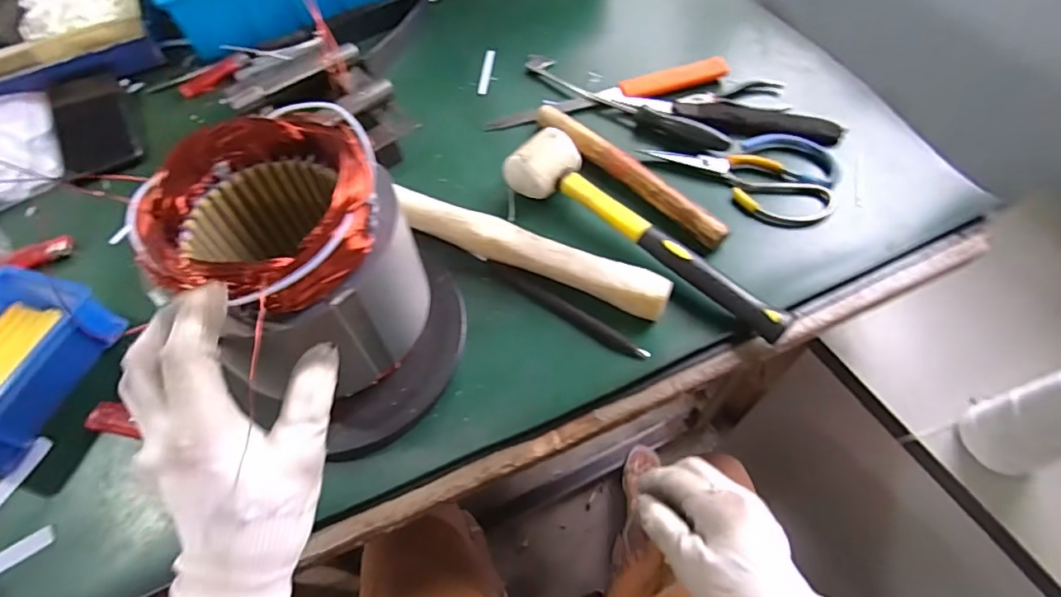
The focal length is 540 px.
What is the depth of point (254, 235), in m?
0.307
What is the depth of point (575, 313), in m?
0.450
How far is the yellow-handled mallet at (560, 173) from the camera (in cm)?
47.4
